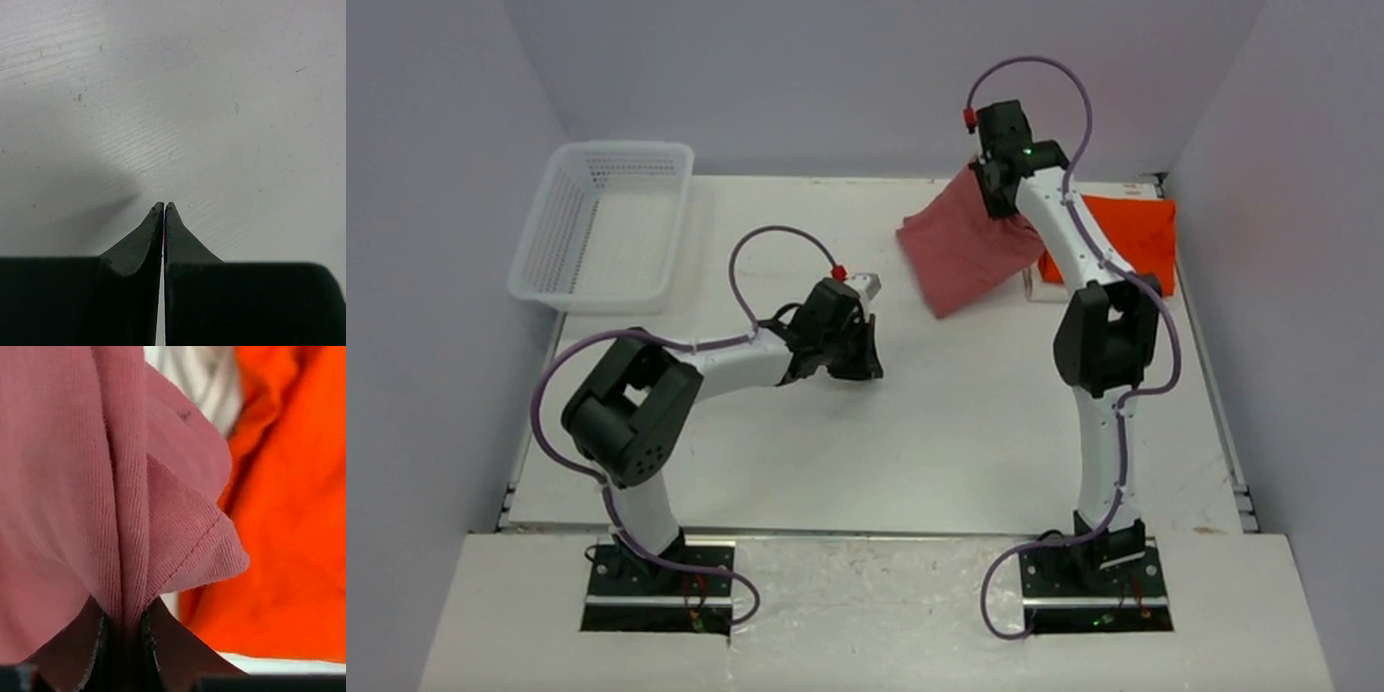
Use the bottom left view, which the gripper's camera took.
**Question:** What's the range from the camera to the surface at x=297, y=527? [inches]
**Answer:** The surface at x=297, y=527 has a depth from the camera of 10.9 in.

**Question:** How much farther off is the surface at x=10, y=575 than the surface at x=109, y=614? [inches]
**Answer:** The front-to-back separation from the surface at x=109, y=614 back to the surface at x=10, y=575 is 2.5 in.

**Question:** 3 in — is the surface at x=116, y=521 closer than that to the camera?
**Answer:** no

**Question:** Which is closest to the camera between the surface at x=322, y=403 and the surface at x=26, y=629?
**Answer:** For the surface at x=322, y=403 versus the surface at x=26, y=629, closer to the camera is the surface at x=26, y=629.

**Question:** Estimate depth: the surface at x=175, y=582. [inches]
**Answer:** The z-distance from the camera to the surface at x=175, y=582 is 5.2 in.

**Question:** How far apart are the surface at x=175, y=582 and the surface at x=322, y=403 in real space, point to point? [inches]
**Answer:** Between the surface at x=175, y=582 and the surface at x=322, y=403, the distance is 6.7 in.

